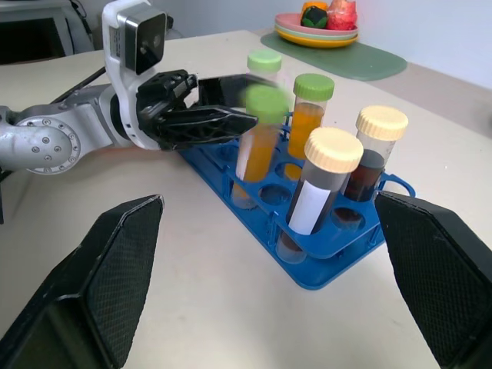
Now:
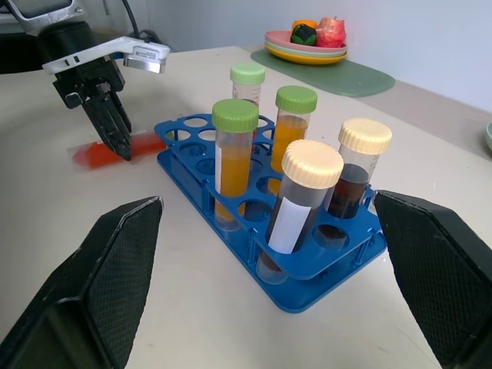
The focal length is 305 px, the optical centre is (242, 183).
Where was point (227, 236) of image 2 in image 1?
[246, 219]
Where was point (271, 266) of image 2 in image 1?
[291, 246]
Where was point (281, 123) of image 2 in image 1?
[298, 110]
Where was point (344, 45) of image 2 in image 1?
[355, 27]
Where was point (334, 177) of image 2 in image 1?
[354, 163]
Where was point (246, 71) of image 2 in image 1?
[263, 59]
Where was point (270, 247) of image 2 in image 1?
[291, 228]
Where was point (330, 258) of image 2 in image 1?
[347, 239]
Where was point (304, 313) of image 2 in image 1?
[320, 290]
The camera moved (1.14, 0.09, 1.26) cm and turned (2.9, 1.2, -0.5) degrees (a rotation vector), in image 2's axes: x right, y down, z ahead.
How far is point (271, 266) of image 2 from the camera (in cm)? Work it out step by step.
Match in image 1: (291, 246)
Lens distortion: small
Corrected for the turn = (291, 246) rotated by (-2.9, -1.2, 0.5) degrees = (284, 262)
Parallax in x = 284 − 271 = 13 px
Pixels from centre = 284 − 242 = 42 px
Depth = (focal length × move right − pixels from centre × move ahead) ÷ parallax = (305 × 1.14 − 42 × 1.26) ÷ 13 = (347.7 − 52.92) ÷ 13 = 294.78 ÷ 13 = 22.7 cm
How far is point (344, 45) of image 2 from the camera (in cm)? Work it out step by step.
Match in image 1: (355, 27)
Lens distortion: small
Corrected for the turn = (355, 27) rotated by (-2.9, -1.2, 0.5) degrees = (346, 48)
Parallax in y = 48 − 45 = 3 px, too small to triangulate
Estimated depth ≈ 72.5 cm
